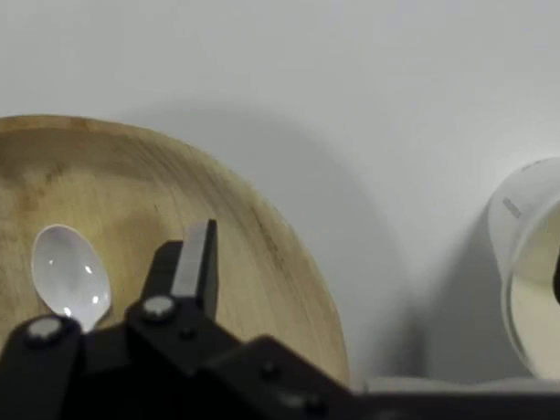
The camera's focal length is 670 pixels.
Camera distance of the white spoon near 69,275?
about 31.3 cm
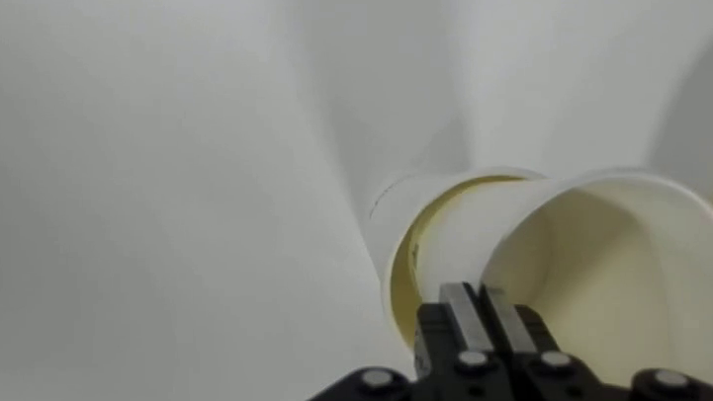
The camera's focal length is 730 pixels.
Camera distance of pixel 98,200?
about 30.0 cm
